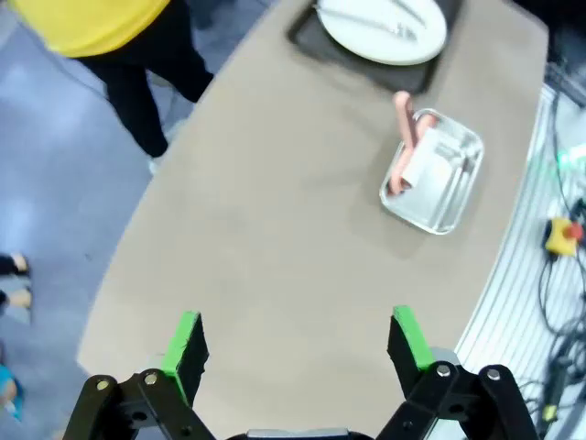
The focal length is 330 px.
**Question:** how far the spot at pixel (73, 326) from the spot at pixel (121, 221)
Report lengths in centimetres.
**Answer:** Approx. 61.4 centimetres

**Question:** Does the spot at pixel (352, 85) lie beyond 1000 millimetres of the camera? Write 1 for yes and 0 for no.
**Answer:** 0

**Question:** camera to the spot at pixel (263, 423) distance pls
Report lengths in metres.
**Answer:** Approx. 0.482 metres

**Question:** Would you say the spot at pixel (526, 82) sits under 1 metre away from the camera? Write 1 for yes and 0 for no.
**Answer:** 1

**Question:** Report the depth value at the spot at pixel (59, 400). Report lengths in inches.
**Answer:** Approx. 52.5 inches

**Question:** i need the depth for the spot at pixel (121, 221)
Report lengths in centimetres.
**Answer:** Approx. 142.5 centimetres

